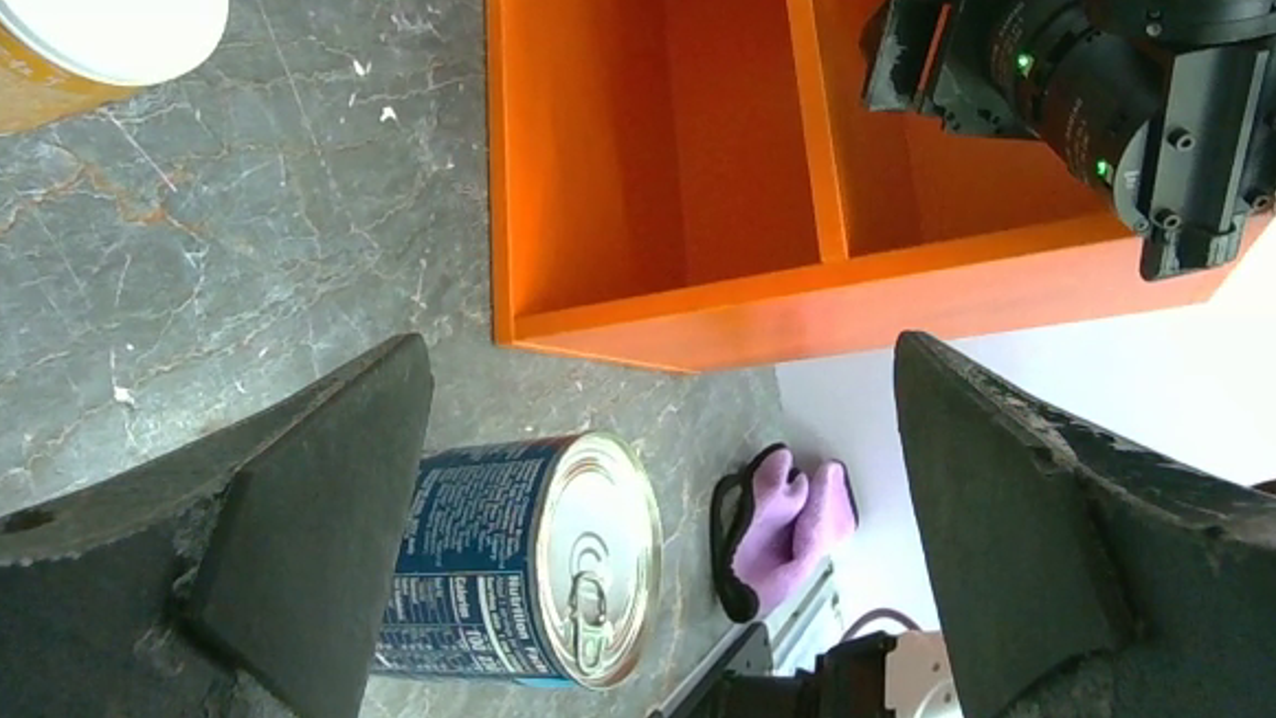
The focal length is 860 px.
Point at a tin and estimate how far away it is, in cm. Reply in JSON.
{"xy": [528, 576], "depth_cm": 26.3}
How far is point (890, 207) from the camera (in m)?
0.472
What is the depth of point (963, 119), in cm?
34.3
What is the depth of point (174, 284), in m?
0.290
